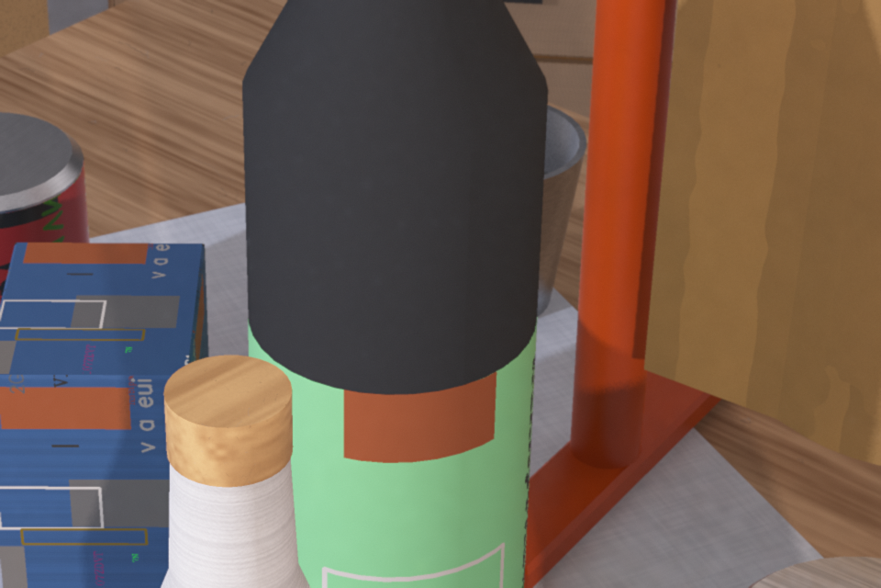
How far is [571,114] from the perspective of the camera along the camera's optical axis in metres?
1.183

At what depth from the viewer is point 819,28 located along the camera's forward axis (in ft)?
2.526

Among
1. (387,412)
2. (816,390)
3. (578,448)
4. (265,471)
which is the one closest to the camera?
(265,471)

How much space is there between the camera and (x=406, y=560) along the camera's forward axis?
2.420 feet

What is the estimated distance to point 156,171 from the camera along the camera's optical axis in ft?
3.701

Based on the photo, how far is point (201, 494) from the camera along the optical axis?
57.1cm

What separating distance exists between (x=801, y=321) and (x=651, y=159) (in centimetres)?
7.9

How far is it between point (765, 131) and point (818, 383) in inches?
3.55

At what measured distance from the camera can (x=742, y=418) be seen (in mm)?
970

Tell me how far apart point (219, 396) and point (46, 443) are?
19.8cm

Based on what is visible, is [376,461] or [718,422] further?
[718,422]

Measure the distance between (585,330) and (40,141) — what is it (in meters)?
0.218

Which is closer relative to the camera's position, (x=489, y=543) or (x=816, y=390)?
(x=489, y=543)

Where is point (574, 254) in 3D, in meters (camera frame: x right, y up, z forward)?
(0.059, 0.017, 1.073)

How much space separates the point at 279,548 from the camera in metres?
0.585

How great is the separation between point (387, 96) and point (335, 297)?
0.064m

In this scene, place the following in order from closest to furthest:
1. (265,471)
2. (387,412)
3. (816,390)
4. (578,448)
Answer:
(265,471)
(387,412)
(816,390)
(578,448)

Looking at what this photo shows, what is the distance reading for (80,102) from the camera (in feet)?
3.883

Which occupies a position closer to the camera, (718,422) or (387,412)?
(387,412)

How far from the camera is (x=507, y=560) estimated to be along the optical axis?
763 mm

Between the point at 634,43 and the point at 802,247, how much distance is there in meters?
0.089

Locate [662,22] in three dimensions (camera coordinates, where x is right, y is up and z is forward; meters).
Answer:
(0.075, 0.091, 0.819)

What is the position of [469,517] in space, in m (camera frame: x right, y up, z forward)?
(0.009, -0.068, 0.738)
